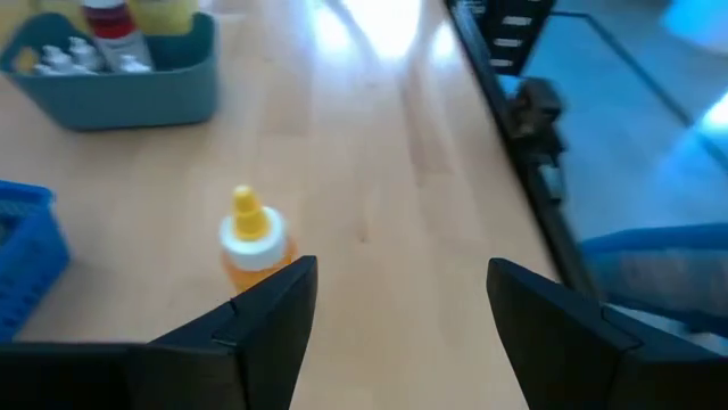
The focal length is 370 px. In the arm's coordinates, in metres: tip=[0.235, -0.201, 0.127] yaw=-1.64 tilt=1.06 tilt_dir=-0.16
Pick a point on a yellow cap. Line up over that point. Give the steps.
Yellow cap: pixel (248, 215)
Where the gripper would land: (348, 393)
Gap right in the image: about -0.055 m
Gap up in the image: about 0.041 m
Image right, in the arm's axes = (cos(yaw), sin(yaw)) = (cos(-1.64), sin(-1.64)) = (-0.069, -0.998)
Image up, in the arm's axes = (-sin(yaw), cos(yaw)) = (0.998, -0.069)
Move = gap right * image right + gap up * image up = -0.055 * (-0.069, -0.998) + 0.041 * (0.998, -0.069) = (0.045, 0.052) m
Target = tip + move = (0.235, -0.201) + (0.045, 0.052) = (0.280, -0.149) m
Distance to move = sqrt(0.045^2 + 0.052^2) = 0.069 m
Lined up already (within 0.02 m)? 0.069 >= 0.02, so no
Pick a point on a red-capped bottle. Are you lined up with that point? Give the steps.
Red-capped bottle: pixel (117, 34)
Where the gripper would land: (348, 393)
Gap right in the image: about -0.207 m
Gap up in the image: about 0.248 m
Image right, in the arm's axes = (cos(yaw), sin(yaw)) = (cos(-1.64), sin(-1.64)) = (-0.069, -0.998)
Image up, in the arm's axes = (-sin(yaw), cos(yaw)) = (0.998, -0.069)
Move = gap right * image right + gap up * image up = -0.207 * (-0.069, -0.998) + 0.248 * (0.998, -0.069) = (0.262, 0.189) m
Target = tip + move = (0.235, -0.201) + (0.262, 0.189) = (0.497, -0.012) m
Distance to move = sqrt(0.262^2 + 0.189^2) = 0.323 m
Lined up (within 0.02 m)? 0.323 >= 0.02, so no
